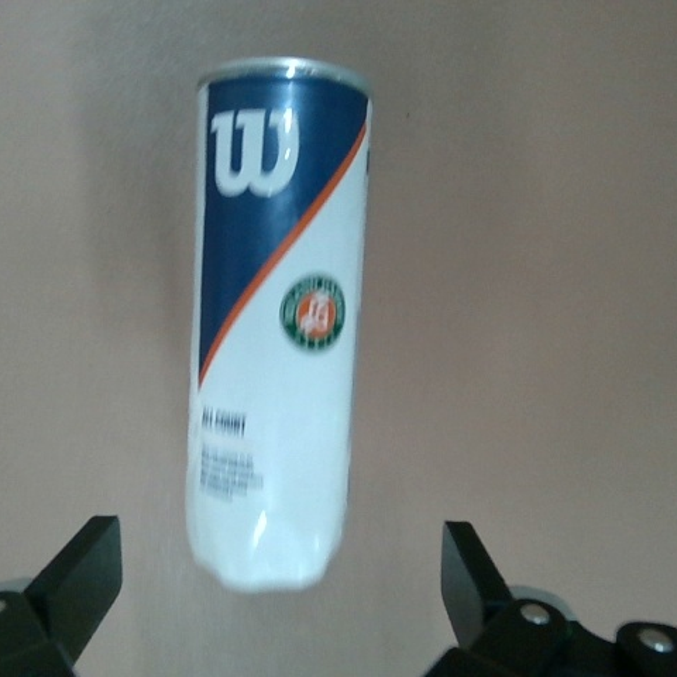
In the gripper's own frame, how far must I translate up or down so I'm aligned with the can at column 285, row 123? 5.5 in up
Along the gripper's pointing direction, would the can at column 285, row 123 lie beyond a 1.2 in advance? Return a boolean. True
